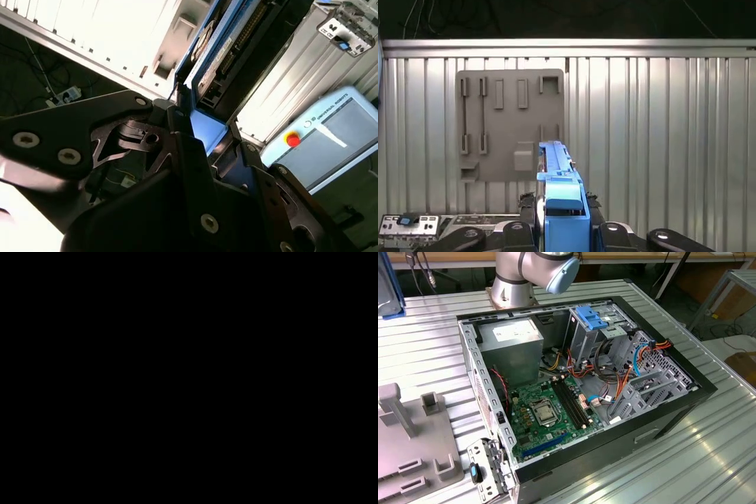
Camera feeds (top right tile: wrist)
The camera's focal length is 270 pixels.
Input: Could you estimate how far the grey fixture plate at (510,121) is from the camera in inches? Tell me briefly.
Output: About 20.7 in.
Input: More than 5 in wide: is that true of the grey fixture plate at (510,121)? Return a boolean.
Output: True
